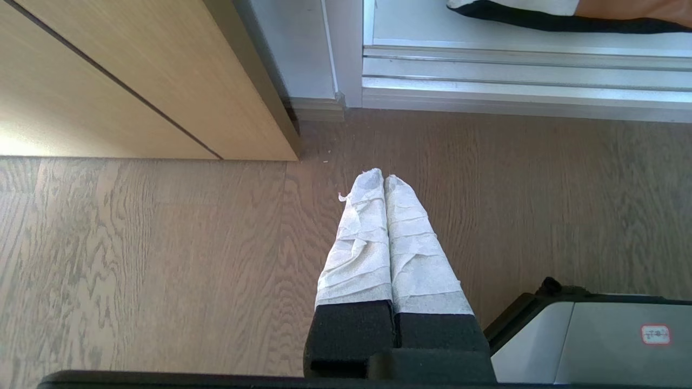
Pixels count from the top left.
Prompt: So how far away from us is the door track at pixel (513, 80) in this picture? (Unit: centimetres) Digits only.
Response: 68.2

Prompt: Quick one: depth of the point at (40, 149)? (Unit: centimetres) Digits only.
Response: 68.9

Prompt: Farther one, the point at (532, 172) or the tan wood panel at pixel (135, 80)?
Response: point at (532, 172)

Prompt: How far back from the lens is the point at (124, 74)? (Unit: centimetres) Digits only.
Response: 39.5

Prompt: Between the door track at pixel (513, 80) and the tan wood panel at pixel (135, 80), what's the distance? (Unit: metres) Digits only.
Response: 0.639

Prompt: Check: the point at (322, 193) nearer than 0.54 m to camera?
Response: no

